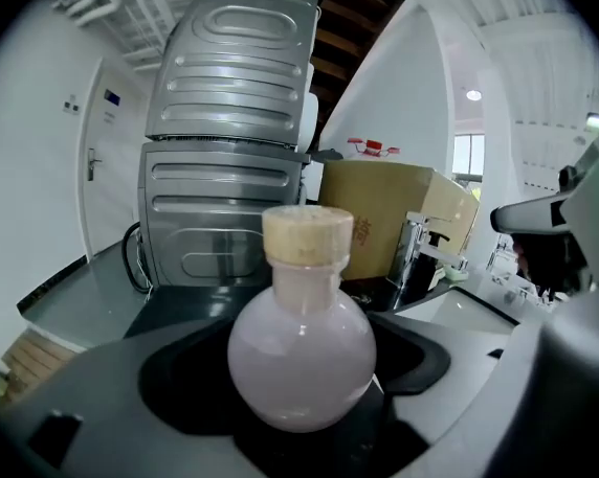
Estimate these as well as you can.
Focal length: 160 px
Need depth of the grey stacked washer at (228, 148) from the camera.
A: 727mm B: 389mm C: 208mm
B

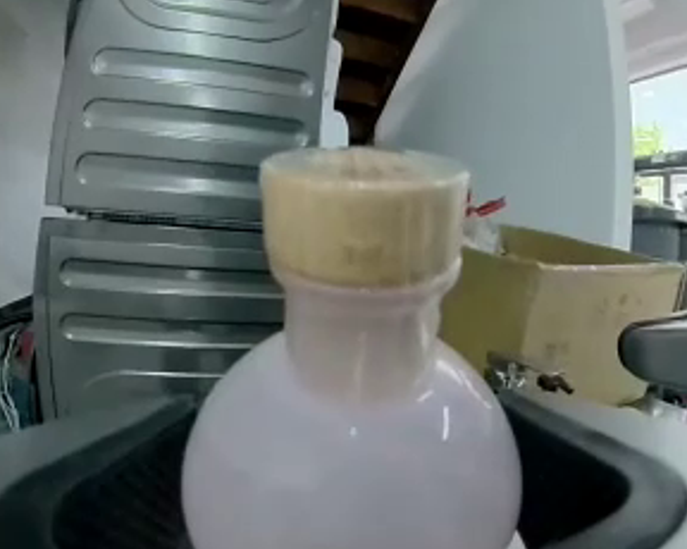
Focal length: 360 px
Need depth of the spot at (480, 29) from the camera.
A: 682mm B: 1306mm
B

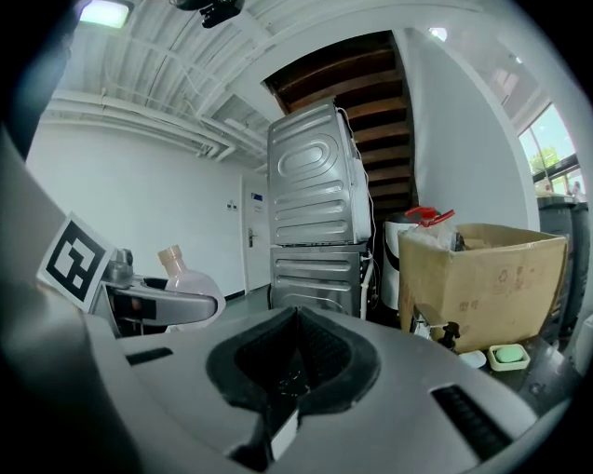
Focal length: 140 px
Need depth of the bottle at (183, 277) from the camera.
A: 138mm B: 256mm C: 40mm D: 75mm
A

